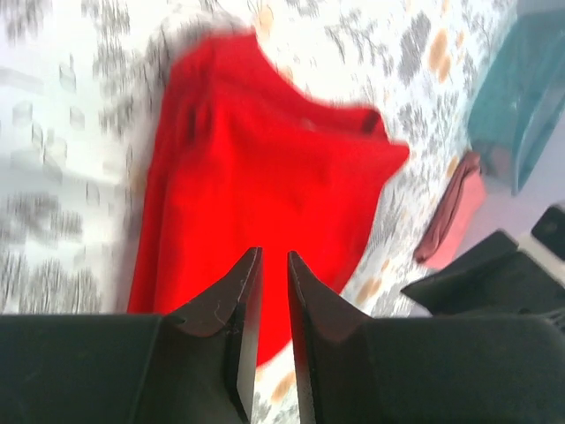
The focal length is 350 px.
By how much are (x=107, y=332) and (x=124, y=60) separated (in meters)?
0.142

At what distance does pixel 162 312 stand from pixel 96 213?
0.059m

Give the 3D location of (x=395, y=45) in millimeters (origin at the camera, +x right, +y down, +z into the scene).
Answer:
(103, -146, 295)

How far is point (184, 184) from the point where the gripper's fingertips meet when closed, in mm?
54

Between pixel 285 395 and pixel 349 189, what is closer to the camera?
pixel 349 189

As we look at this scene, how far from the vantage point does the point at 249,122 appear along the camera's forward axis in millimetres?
169

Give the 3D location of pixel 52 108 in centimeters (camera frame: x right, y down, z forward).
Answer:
(-8.5, -4.1, 13.1)

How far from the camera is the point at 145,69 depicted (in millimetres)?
150

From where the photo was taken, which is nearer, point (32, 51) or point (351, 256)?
point (32, 51)

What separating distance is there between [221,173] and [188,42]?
0.204 ft

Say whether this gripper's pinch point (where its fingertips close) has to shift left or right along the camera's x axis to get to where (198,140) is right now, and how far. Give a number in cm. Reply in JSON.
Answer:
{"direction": "left", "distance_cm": 3.4}

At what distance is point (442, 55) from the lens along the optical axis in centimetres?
37.2

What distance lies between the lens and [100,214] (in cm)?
16.1

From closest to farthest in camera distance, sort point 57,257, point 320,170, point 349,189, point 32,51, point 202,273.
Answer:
point 32,51 → point 57,257 → point 202,273 → point 320,170 → point 349,189

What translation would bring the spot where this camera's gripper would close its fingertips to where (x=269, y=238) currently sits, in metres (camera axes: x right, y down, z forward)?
(-0.003, -0.003, 0.086)

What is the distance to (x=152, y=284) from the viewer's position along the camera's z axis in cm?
18.3

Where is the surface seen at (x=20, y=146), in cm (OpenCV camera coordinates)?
(-9.5, -2.6, 12.8)

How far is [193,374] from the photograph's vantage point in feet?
0.157

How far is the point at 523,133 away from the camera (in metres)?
0.466

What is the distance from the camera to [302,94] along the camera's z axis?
0.722 feet

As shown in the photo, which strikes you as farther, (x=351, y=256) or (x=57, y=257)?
(x=351, y=256)

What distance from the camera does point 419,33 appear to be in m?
0.316

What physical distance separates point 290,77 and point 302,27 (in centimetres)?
2.9

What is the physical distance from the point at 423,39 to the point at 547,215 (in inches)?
7.72

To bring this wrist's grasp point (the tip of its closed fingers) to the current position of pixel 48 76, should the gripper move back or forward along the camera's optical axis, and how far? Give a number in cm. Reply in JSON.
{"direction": "back", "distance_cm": 2.4}

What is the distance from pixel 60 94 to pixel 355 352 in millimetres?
144

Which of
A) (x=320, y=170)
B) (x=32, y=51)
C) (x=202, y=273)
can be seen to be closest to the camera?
(x=32, y=51)
